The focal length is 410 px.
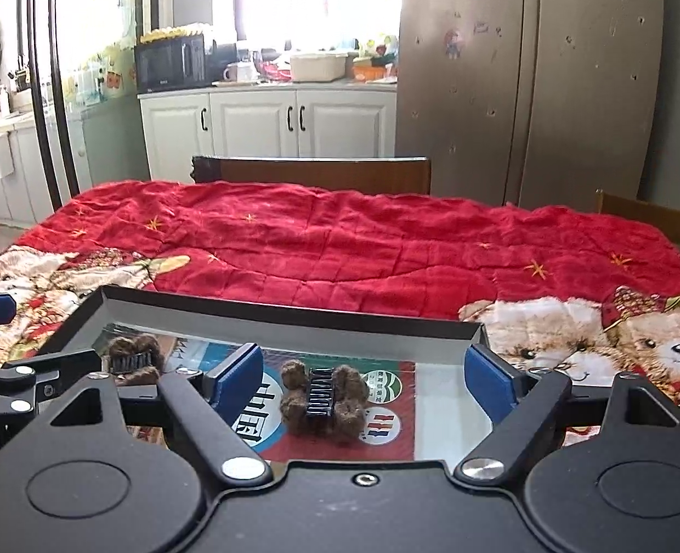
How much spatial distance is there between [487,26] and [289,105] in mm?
939

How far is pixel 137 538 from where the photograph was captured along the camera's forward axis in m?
0.040

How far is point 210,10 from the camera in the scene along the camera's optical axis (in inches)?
72.86

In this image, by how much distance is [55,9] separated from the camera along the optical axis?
1175mm

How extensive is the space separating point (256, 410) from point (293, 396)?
0.042 metres

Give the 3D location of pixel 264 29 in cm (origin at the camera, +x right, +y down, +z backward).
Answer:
(-44.3, -136.6, -195.9)

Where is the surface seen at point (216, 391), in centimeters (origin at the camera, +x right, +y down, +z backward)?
(-3.2, 3.0, -10.1)

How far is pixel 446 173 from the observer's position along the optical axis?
1323 millimetres

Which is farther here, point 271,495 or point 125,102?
point 125,102

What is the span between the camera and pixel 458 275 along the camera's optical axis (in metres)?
0.393

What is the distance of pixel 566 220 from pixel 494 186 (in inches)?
34.02

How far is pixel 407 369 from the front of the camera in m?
0.283

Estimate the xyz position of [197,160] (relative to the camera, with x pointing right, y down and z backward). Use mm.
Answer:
(-281, -222, -741)

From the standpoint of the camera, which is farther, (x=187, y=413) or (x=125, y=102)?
(x=125, y=102)

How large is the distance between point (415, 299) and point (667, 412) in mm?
302

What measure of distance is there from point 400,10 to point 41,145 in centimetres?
161.4

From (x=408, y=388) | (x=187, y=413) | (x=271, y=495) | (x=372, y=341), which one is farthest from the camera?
(x=372, y=341)

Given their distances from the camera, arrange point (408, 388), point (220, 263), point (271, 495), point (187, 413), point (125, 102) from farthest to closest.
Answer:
1. point (125, 102)
2. point (220, 263)
3. point (408, 388)
4. point (187, 413)
5. point (271, 495)

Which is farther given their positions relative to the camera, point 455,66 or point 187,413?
point 455,66

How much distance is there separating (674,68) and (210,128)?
198.4 cm

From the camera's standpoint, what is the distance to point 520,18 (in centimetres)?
99.0

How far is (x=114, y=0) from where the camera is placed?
1.584 metres

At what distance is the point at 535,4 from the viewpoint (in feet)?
3.116
